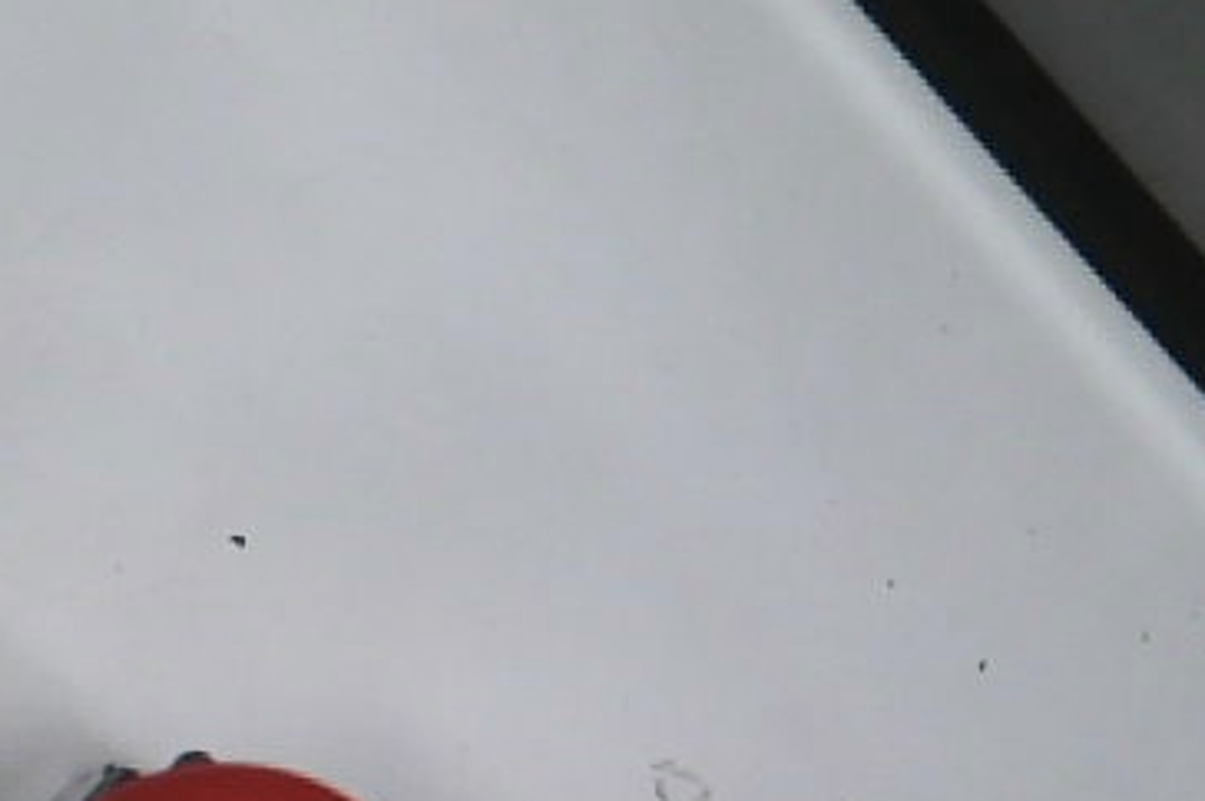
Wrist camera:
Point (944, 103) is 0.0 centimetres above the table.
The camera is 19.7 centimetres above the table.
